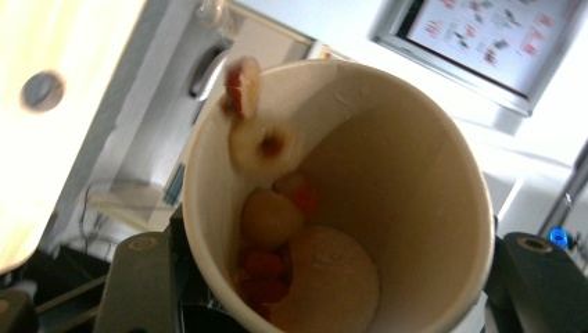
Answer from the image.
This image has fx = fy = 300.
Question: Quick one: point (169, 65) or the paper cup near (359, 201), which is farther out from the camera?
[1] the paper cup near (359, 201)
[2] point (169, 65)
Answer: [2]

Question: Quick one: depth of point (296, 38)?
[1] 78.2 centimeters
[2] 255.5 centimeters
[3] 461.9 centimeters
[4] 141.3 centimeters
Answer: [4]

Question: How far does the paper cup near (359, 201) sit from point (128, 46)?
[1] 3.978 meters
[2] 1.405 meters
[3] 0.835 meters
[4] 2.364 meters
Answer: [2]

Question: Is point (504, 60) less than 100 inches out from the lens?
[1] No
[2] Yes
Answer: [2]

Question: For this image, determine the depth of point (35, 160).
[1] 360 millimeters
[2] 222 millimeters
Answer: [1]

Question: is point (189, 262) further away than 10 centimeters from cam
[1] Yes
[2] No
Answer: [2]

